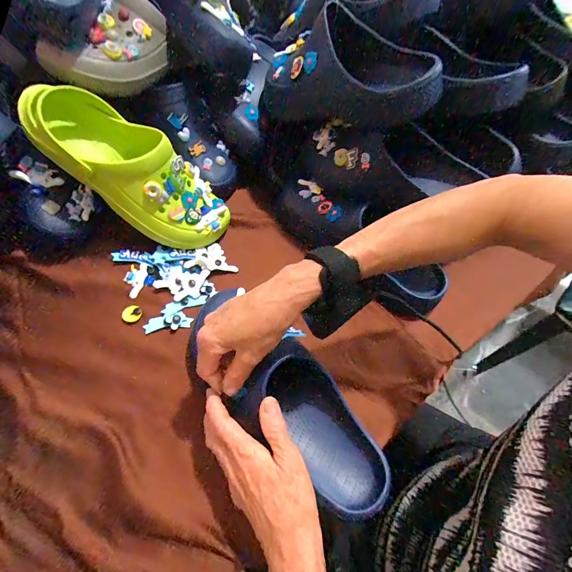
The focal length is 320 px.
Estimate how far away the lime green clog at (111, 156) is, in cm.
45.8
